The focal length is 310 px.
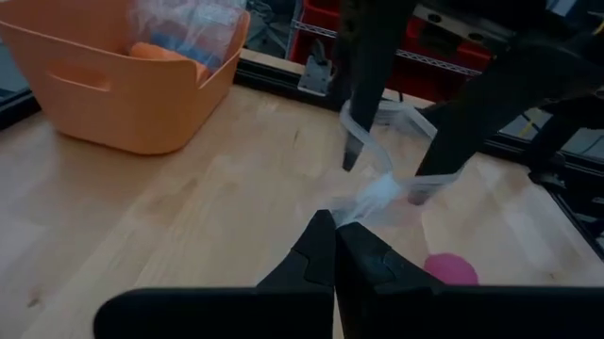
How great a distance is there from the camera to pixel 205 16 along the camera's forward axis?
0.45m

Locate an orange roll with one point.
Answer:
(161, 54)

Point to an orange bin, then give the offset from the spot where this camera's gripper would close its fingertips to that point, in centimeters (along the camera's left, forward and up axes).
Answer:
(124,80), offset (16.9, 15.8, 10.0)

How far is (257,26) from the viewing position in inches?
120.30

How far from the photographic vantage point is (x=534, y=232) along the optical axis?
0.40m

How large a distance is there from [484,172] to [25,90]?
64.0 cm

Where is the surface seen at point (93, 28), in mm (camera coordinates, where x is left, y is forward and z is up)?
(269, 387, 184)

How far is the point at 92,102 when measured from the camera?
289mm

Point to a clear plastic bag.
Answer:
(383, 192)

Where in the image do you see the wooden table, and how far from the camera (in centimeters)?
[170,217], 28.7 centimeters

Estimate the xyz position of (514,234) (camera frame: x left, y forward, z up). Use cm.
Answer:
(-27.2, 39.0, -8.1)

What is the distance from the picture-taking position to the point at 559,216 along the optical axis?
1.472ft

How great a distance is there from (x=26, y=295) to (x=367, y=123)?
0.836 feet

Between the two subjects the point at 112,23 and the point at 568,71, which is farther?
the point at 112,23

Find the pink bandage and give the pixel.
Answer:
(451, 269)

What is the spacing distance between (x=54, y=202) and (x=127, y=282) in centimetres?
11.2

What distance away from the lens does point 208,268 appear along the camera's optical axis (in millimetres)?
256

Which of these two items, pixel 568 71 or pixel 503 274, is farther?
pixel 503 274

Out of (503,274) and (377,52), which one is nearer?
(377,52)

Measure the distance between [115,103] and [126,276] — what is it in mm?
160

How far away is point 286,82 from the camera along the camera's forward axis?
1.803ft

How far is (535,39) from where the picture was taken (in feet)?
0.40
